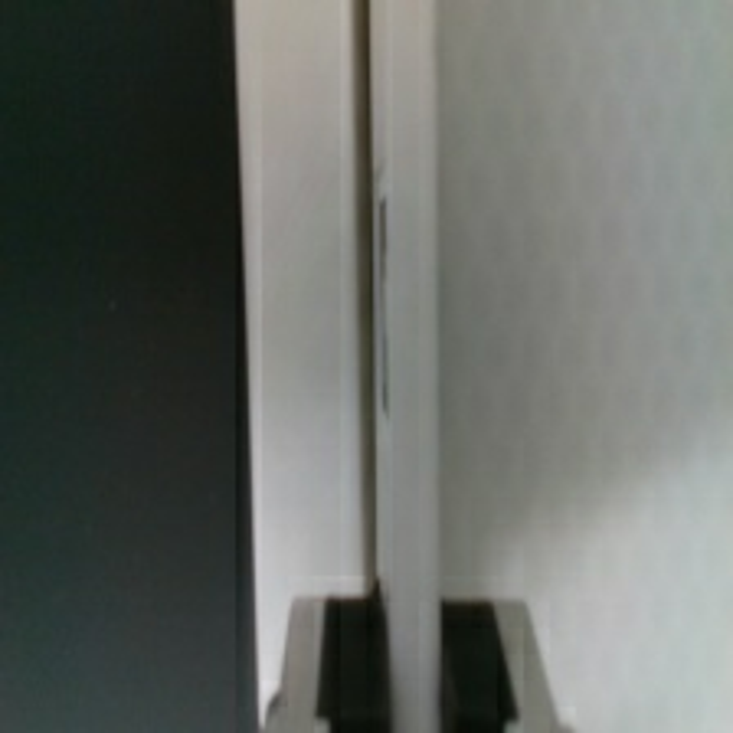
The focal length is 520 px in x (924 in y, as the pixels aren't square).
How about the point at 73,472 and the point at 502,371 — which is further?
the point at 73,472

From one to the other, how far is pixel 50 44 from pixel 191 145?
0.04 m

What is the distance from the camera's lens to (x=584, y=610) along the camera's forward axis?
0.10 metres

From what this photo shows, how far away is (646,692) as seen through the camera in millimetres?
95

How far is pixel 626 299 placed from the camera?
0.09 metres

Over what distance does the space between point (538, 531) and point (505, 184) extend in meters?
0.04

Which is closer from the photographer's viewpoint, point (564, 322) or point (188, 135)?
point (564, 322)

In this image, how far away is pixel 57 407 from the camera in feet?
0.43

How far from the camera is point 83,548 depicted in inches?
5.27

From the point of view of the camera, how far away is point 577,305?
0.301 ft

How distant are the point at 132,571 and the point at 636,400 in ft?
0.39

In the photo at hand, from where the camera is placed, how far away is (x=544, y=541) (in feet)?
0.31

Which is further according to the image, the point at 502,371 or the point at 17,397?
the point at 17,397

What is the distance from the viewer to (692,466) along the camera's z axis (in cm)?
9.2

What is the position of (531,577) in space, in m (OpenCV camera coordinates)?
(0.029, 0.022, 0.095)

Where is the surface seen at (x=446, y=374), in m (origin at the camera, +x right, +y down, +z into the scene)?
(0.014, 0.001, 0.094)

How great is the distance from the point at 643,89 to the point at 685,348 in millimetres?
26

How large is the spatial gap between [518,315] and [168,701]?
0.10 m

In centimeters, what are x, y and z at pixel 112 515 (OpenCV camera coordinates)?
(-6.6, 2.2, 13.3)

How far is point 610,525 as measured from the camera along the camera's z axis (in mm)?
94

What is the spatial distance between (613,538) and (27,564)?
0.14 meters
